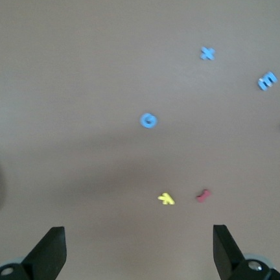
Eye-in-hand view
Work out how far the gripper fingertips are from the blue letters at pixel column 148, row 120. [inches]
~16.3 inches
